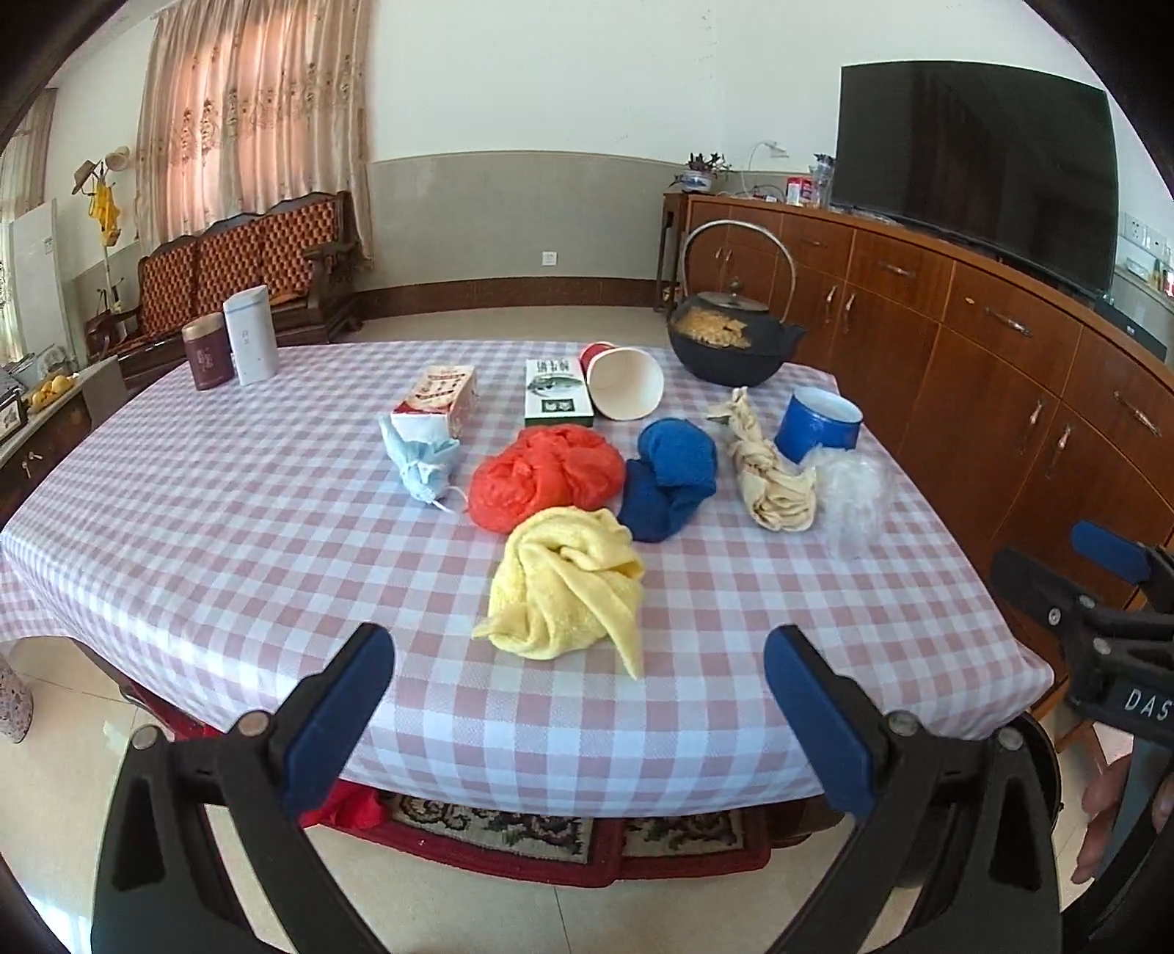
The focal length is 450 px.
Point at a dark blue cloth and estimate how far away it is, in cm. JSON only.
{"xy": [674, 475], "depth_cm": 28.1}
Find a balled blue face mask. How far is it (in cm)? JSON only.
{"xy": [425, 465], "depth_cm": 28.6}
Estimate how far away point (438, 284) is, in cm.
233.7
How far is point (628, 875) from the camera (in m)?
0.367
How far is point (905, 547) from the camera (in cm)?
27.4
